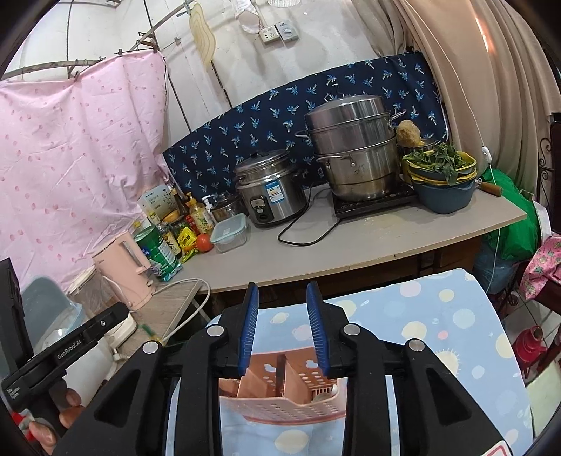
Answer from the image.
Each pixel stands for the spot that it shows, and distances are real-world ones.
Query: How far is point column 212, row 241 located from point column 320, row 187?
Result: 23.6 inches
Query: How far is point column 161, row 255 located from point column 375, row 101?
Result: 35.9 inches
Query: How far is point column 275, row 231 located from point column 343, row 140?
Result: 16.1 inches
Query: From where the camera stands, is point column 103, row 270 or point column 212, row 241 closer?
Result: Point column 103, row 270
